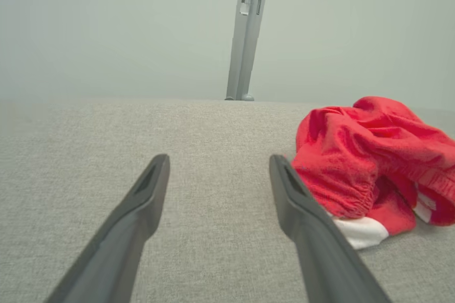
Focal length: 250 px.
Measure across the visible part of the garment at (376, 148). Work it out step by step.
True span: about 12.8 cm
Edges: (363, 98), (399, 232)
Span in the image = sqrt((399 - 363)^2 + (232 - 98)^2) = 139 px
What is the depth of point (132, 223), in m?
0.075
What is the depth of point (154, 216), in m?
0.085
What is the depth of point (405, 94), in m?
0.849
